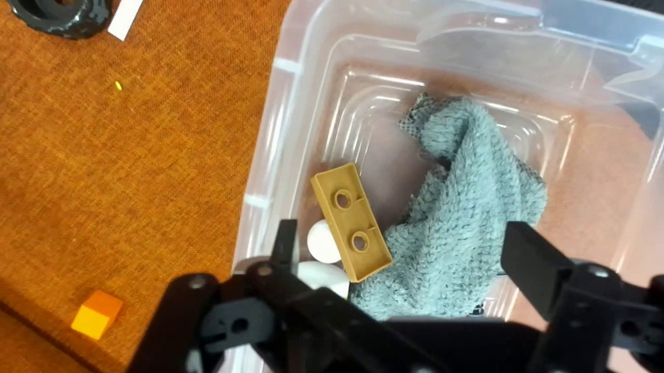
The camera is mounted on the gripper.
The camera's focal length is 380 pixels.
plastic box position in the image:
<280, 150>
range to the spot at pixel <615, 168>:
280 mm
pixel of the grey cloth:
<461, 212>
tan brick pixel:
<353, 219>
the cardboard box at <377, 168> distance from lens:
not in this picture
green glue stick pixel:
not found
